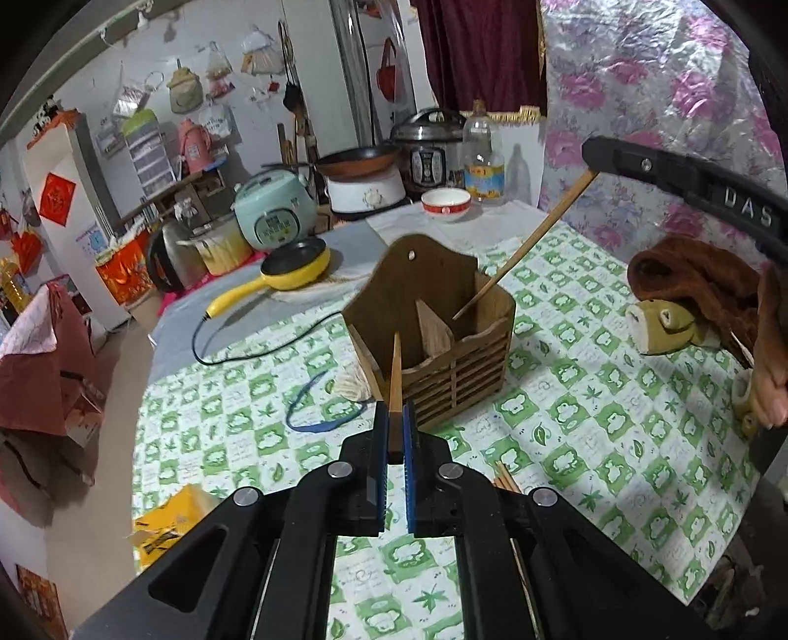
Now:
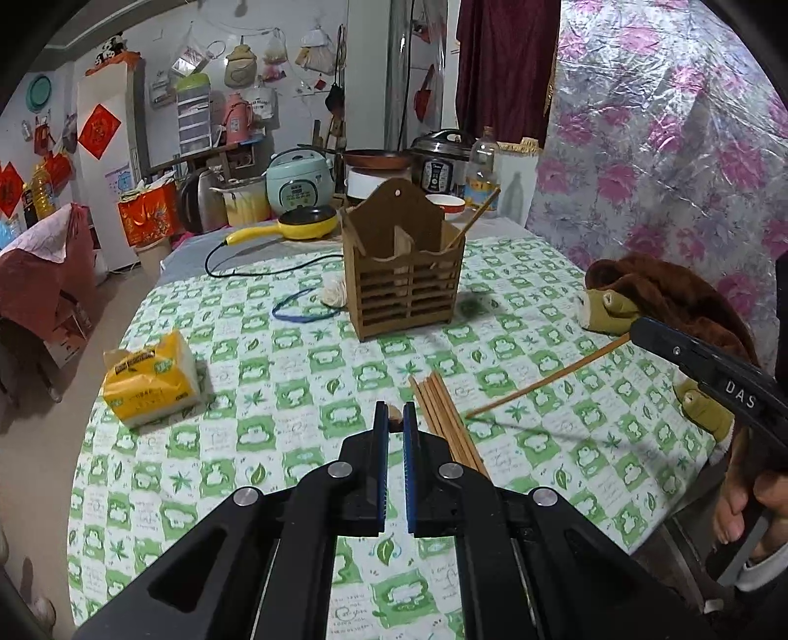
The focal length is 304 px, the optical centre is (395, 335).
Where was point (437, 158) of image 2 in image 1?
[424, 146]
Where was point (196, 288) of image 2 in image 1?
[191, 387]
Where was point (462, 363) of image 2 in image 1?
[525, 450]
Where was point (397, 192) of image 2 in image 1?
[411, 255]
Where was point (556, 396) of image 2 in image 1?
[628, 465]
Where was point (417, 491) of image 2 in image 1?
on the gripper
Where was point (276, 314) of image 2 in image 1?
[292, 423]
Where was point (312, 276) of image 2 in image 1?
[319, 350]
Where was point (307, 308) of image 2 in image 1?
[326, 407]
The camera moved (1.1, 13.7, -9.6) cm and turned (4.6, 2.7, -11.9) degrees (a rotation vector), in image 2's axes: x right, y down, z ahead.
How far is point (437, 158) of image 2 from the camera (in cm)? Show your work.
Match in image 1: (424, 146)
Lens distortion: too large to triangulate
Estimated depth ≈ 88.0 cm
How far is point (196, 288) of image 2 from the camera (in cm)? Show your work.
Match in image 1: (191, 387)
Lens distortion: too large to triangulate
Estimated depth ≈ 49.7 cm
